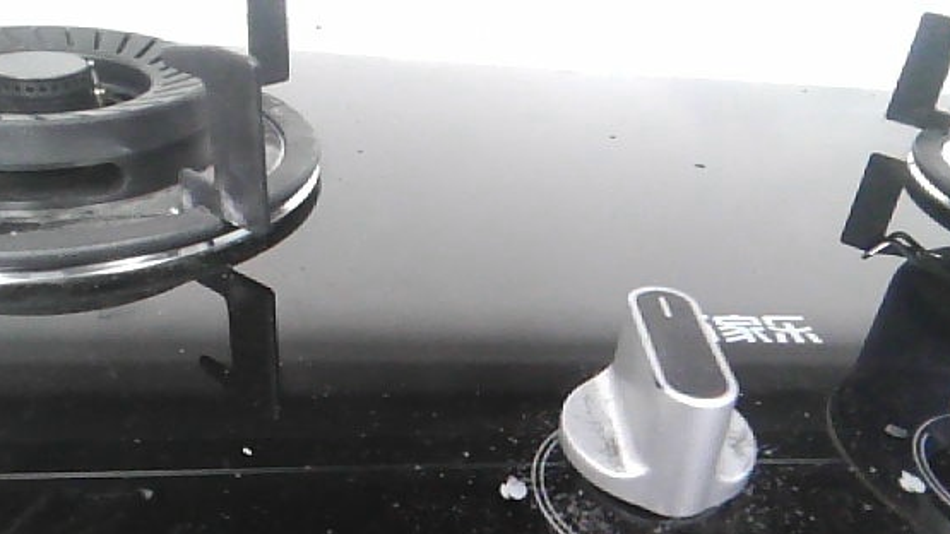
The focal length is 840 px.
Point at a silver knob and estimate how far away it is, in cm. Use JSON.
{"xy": [653, 428], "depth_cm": 16.2}
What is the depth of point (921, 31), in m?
0.377
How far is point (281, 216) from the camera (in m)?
0.284
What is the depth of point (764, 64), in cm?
58.9
